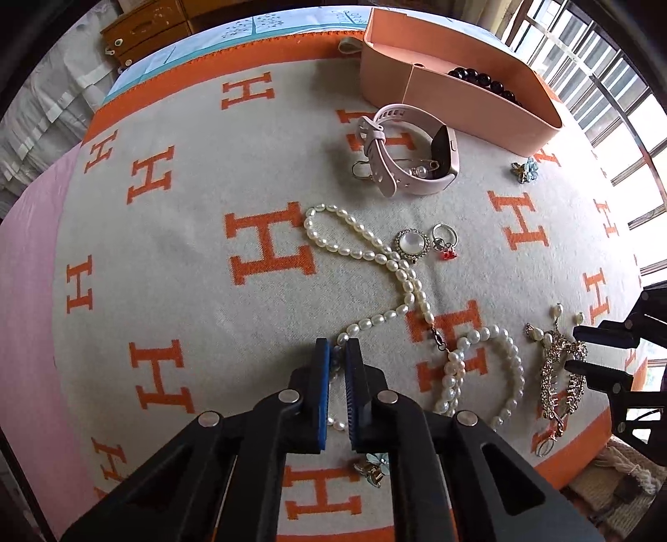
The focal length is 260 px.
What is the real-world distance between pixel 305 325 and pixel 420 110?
155mm

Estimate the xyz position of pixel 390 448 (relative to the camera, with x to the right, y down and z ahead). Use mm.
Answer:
(17, 49, 63)

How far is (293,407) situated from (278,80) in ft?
0.77

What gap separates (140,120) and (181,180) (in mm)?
126

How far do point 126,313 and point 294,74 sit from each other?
23.0 centimetres

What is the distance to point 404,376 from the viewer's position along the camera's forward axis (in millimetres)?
125

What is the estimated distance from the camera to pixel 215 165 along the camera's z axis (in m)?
0.15

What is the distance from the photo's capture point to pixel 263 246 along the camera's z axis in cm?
13.8

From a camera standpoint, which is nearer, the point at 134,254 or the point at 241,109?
the point at 134,254

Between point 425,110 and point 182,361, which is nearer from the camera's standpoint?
point 182,361

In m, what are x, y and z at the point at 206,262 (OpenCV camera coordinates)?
(-0.073, -0.012, 0.136)

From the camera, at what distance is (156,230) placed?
140 millimetres

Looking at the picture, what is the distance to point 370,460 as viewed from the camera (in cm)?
10.9

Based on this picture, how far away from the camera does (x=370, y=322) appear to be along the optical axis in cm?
13.0

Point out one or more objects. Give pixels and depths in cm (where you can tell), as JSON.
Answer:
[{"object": "orange-and-cream blanket", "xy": [167, 259], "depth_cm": 13.6}, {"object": "pink smartwatch", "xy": [411, 156], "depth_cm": 15.0}, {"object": "round brooch", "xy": [412, 245], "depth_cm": 13.7}, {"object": "thin pearl necklace", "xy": [363, 246]}, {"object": "red-stone ring", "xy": [445, 242]}]

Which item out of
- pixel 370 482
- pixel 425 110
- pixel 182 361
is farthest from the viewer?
pixel 425 110

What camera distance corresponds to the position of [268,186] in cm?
14.5

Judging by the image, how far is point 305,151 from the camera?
0.491 ft
